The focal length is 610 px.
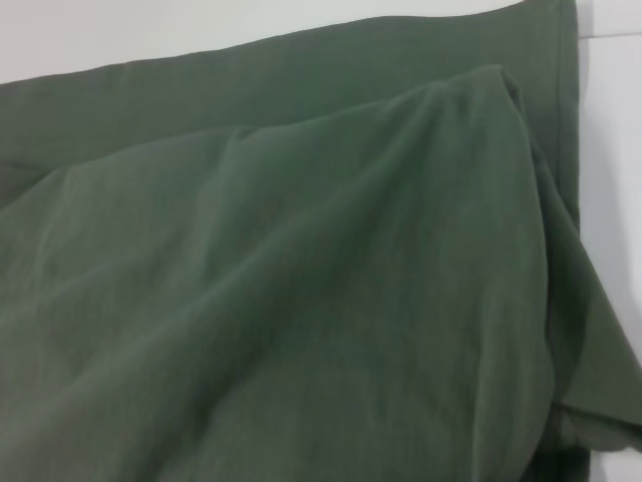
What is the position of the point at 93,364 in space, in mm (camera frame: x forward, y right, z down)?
(277, -105, 55)

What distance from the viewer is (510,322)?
0.719ft

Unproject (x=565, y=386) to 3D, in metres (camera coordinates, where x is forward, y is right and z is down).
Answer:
(0.212, 0.082, 0.050)

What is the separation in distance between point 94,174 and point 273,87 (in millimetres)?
112

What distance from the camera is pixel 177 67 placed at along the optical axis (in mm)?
384

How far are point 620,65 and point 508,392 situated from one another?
0.163 metres

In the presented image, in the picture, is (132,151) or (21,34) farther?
(21,34)

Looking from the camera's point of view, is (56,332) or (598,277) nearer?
(598,277)

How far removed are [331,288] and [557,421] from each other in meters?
0.097

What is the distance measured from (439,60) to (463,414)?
0.604ft

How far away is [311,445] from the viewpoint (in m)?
0.221

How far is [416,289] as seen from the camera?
9.54 inches

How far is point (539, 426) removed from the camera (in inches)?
8.00

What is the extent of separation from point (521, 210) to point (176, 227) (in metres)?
0.166

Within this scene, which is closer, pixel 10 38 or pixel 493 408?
pixel 493 408

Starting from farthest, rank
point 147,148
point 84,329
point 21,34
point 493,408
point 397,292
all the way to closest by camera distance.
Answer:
point 21,34
point 147,148
point 84,329
point 397,292
point 493,408

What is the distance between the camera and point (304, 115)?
1.064 feet

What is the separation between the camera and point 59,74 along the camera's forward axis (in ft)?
1.400

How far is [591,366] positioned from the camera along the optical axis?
0.211 meters

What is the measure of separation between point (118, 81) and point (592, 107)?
286mm

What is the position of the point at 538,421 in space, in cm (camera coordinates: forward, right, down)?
(20.4, 7.0, 5.9)

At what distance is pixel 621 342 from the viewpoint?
0.210 metres

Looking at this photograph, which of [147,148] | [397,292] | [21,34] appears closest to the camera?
[397,292]
